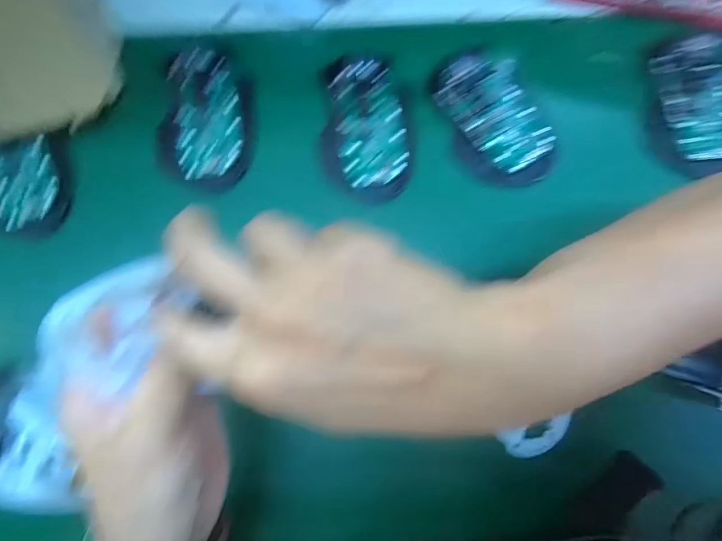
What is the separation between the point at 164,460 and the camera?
14.9 cm

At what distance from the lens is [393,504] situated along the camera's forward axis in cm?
28.0

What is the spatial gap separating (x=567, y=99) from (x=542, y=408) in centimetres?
27.4

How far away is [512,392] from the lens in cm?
12.6

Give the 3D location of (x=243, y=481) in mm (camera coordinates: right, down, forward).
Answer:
(-86, 153, 273)

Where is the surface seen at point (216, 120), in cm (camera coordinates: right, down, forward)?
(-11.4, -11.9, 29.4)

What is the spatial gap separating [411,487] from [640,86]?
1.186 ft

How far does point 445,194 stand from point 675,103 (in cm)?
19.0

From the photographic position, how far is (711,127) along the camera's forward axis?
0.283m

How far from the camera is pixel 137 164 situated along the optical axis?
29.0 centimetres

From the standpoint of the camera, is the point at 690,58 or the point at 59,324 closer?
the point at 59,324

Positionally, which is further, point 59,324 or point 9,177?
point 9,177

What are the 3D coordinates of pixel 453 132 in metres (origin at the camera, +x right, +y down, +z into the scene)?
(0.073, -0.109, 0.293)

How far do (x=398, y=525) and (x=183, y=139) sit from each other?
1.096ft

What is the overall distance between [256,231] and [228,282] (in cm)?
2.5

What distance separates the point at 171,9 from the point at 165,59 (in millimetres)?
73

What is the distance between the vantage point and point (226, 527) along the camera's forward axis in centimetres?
26.2

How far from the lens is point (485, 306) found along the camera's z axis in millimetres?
126

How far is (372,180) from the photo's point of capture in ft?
0.930

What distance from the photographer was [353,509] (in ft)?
0.885
